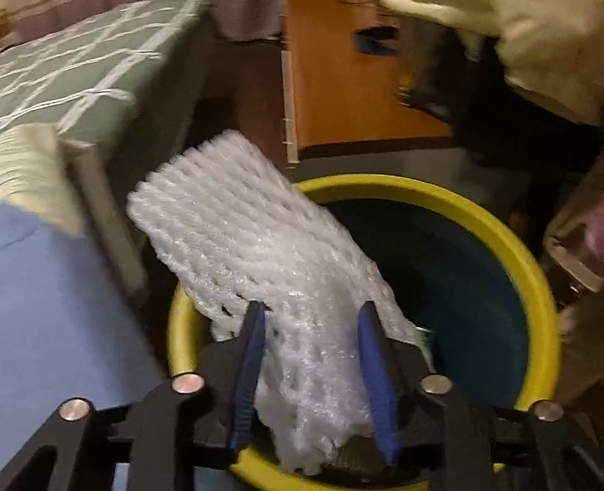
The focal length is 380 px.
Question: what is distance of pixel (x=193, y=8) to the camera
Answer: ~144 cm

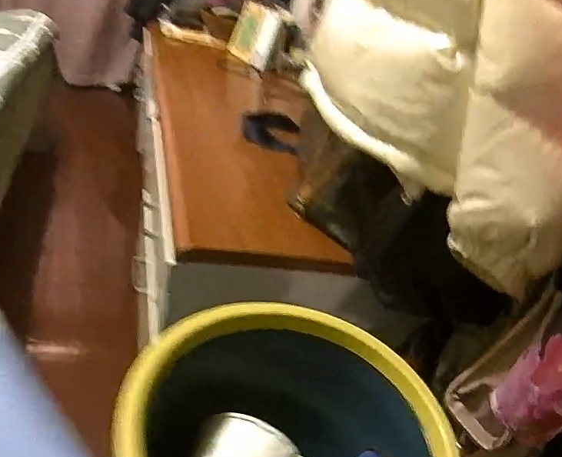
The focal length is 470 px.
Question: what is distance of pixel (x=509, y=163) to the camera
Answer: ~30 cm

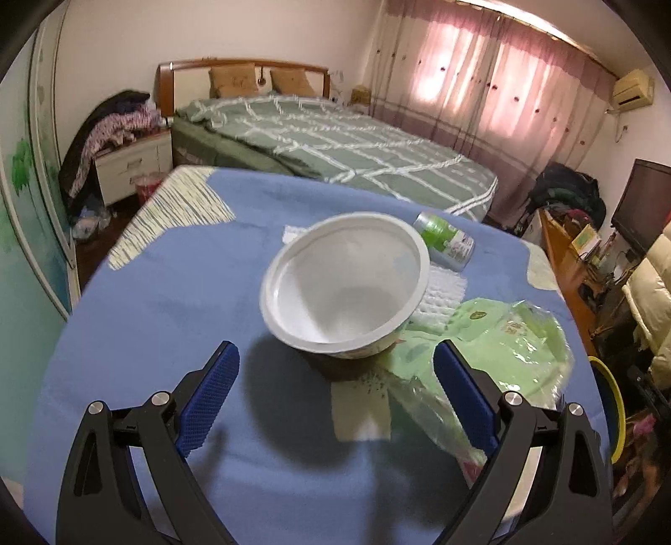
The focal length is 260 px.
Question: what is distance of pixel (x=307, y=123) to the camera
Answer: ~152 cm

